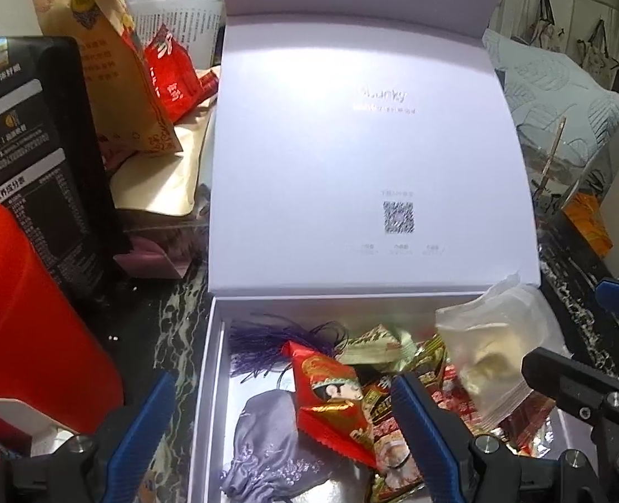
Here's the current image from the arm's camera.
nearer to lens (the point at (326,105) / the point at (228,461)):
the point at (228,461)
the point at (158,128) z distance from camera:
22.7 centimeters
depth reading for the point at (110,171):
27.5 centimeters
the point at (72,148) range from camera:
16.9 centimeters
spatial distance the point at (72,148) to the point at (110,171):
11.3 centimeters
